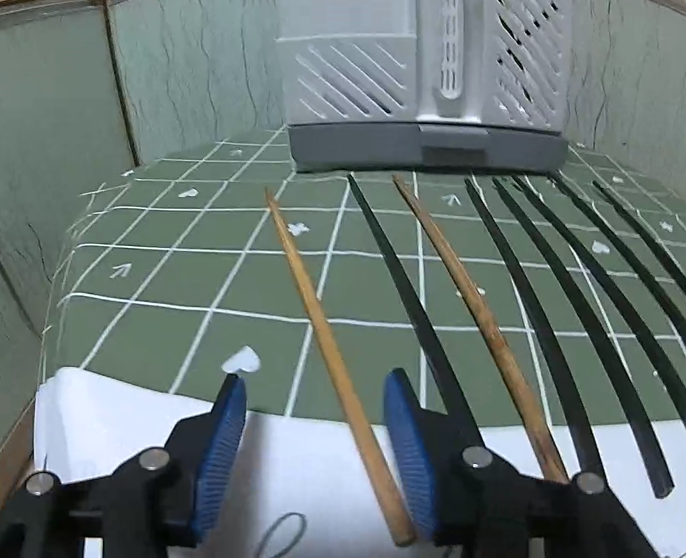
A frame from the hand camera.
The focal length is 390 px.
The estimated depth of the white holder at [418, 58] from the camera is 259 millimeters.
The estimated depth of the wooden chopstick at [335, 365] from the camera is 151 millimeters.
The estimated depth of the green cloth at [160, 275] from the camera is 201 millimeters.
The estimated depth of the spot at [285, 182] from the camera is 294 millimeters.
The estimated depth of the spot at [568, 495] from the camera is 62 millimeters.
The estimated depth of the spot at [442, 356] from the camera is 152 millimeters.
